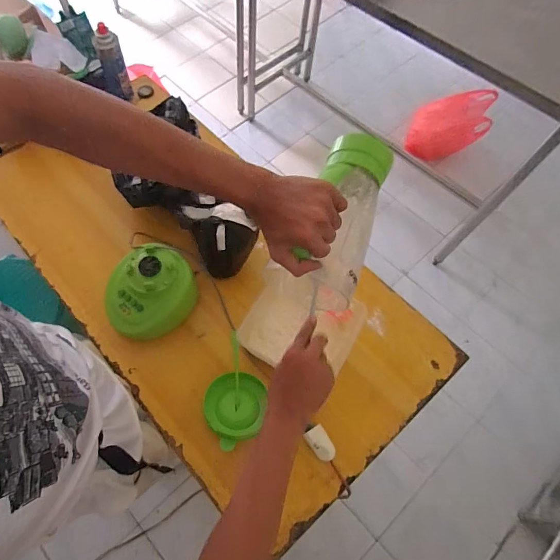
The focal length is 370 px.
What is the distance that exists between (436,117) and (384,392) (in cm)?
158.4

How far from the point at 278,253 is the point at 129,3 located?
2589mm

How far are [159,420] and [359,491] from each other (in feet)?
3.193

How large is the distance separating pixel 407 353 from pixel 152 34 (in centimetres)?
246.6

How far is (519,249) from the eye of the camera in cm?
172.1

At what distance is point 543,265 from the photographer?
166.3cm

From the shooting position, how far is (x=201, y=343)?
778mm

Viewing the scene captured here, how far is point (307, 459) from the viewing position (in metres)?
0.678

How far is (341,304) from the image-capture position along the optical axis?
0.566 meters

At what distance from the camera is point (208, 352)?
30.38 inches

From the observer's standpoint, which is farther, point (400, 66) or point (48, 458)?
point (400, 66)

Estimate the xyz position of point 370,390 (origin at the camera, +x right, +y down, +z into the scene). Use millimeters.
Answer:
(178, 231, 759)

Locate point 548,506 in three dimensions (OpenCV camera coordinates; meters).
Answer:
(0.891, 0.772, 1.287)

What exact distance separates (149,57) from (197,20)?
402mm

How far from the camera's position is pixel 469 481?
1.379 metres

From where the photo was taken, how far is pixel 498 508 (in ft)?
4.264

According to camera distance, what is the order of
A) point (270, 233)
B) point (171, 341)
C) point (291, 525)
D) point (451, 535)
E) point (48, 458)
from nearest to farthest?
1. point (48, 458)
2. point (270, 233)
3. point (291, 525)
4. point (171, 341)
5. point (451, 535)

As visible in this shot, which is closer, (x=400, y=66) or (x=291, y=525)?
(x=291, y=525)

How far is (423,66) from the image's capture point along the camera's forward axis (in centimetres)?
212.1

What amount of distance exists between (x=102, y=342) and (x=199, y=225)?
0.326 m

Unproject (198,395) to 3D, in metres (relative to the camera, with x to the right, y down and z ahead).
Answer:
(-0.173, 0.242, 0.720)

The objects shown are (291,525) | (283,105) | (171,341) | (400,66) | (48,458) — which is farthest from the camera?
(400,66)

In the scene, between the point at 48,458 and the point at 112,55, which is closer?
the point at 48,458
